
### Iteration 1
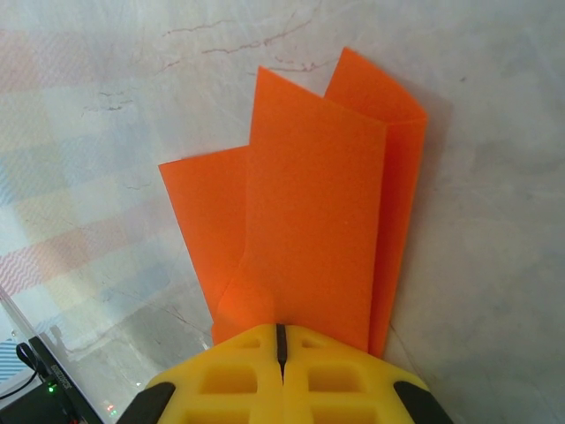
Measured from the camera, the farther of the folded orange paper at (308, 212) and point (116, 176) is point (116, 176).
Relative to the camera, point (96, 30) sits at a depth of 10.0 cm.
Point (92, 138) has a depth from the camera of 12.8 cm.
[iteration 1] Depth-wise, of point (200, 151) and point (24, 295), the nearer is point (200, 151).

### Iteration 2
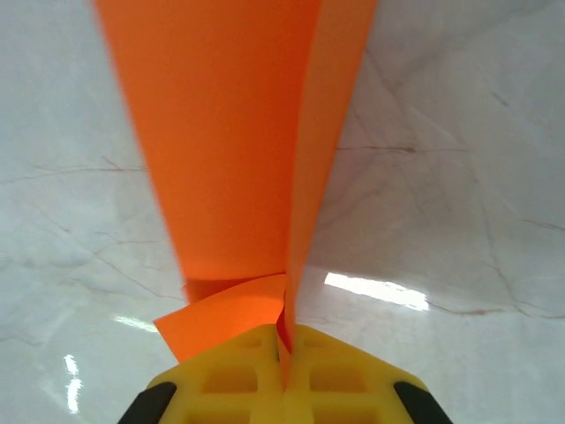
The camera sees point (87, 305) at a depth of 14.9 cm.
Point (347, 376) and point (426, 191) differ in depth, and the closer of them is point (347, 376).

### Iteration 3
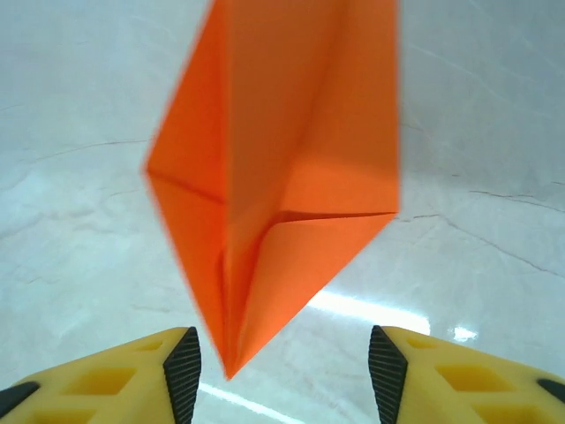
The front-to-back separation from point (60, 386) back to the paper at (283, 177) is 9.8 cm.
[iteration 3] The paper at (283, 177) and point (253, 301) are 6.4 cm apart.
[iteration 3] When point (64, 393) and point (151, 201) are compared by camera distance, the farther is point (151, 201).
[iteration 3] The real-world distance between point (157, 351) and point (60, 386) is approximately 1.9 cm.
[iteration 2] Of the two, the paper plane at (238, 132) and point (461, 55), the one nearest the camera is point (461, 55).
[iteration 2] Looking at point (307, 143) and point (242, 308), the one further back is point (242, 308).
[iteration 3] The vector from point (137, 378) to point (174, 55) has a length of 15.2 cm.
